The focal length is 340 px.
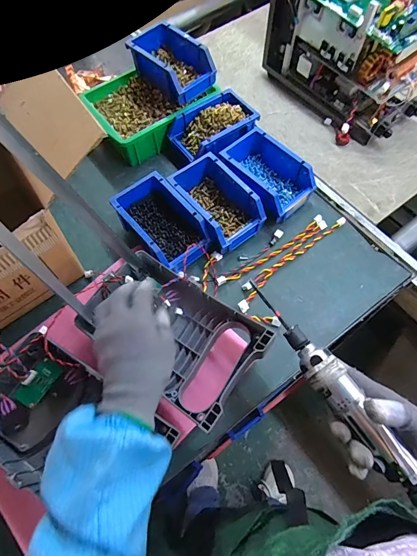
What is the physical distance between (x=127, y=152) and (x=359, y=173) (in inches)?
18.63

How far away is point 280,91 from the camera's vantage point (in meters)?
0.81

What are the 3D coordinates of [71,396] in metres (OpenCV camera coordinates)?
(-0.196, 0.170, 0.490)

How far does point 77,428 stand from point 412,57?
0.81m

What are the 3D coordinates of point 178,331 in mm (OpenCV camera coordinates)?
(-46, 83, 530)

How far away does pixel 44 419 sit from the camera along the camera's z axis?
0.48 meters

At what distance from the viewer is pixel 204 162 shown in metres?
0.62

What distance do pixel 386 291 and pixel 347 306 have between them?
7.1 cm

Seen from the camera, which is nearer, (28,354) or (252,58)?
(28,354)

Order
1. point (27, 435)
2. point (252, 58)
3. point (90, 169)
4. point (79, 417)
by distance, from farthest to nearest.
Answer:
point (252, 58) → point (90, 169) → point (27, 435) → point (79, 417)

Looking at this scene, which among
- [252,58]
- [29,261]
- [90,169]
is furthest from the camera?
[252,58]

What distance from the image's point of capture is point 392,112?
72.3 cm

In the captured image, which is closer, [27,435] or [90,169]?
[27,435]

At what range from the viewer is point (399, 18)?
58.2 centimetres

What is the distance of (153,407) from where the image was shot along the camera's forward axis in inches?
13.41

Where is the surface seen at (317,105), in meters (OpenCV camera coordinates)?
(0.240, -0.379, 0.752)

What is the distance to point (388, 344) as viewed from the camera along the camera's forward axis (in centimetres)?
113.6

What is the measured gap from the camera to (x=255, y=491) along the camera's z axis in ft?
3.61

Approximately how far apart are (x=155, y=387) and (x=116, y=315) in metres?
0.09

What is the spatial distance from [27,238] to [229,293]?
0.32 metres

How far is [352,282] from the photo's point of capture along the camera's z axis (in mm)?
588

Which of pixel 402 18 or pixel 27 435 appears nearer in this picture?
pixel 27 435

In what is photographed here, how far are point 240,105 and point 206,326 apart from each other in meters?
0.44
